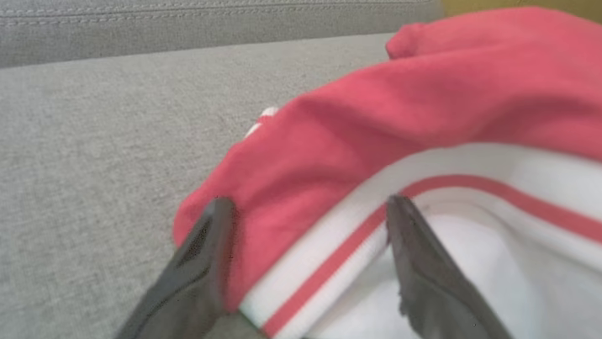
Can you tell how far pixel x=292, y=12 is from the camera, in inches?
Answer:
It's about 15.4 in away.
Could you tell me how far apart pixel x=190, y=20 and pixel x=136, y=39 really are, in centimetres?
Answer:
Around 4.7 cm.
